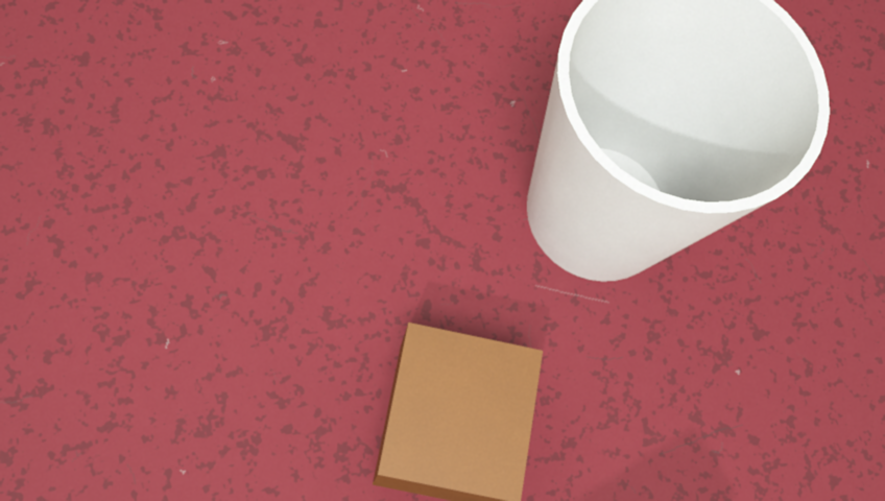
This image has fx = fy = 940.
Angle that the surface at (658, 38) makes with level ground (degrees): 83°
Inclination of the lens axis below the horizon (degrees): 69°
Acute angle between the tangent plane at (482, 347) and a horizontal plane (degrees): 0°
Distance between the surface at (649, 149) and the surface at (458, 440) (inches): 5in
